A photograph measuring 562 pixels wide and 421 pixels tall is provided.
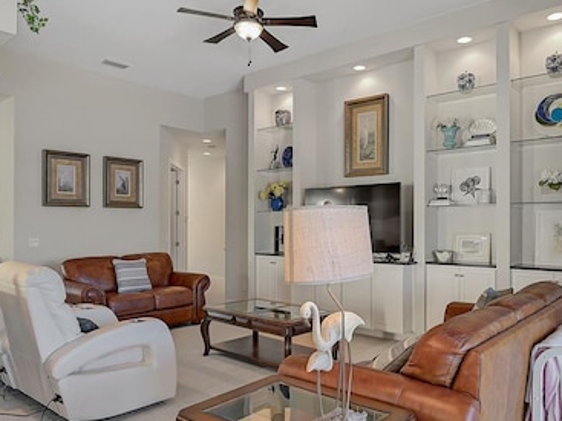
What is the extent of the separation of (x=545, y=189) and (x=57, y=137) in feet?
17.9

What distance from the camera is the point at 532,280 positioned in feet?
12.5

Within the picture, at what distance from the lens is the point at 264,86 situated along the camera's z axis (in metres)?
6.11

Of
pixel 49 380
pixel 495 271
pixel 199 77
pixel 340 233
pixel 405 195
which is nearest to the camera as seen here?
pixel 340 233

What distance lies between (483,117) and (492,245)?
1.29m

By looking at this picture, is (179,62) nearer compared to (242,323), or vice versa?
(242,323)

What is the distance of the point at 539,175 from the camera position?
4.10 metres

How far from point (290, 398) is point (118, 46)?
4701mm

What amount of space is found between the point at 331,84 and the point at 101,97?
9.74ft

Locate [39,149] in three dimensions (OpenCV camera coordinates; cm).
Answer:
(-281, -71, 578)

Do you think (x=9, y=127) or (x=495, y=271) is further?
(x=9, y=127)

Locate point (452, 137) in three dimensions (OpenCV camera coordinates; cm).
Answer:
(173, -73, 455)

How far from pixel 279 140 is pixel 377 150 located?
1.54 metres

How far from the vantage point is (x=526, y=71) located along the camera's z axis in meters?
4.26

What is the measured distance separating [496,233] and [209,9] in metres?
3.31

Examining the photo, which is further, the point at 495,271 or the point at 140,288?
the point at 140,288

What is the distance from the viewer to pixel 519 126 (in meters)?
4.18

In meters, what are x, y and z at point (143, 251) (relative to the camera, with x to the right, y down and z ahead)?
(-1.89, 0.58, 6.69)

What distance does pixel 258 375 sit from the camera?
3.76 metres

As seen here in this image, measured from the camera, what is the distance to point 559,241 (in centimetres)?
393

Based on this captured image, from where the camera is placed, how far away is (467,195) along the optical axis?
14.9 ft

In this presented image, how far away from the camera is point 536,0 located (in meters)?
3.81

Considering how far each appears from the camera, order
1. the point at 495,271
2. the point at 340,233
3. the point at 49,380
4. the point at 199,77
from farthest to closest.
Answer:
the point at 199,77, the point at 495,271, the point at 49,380, the point at 340,233
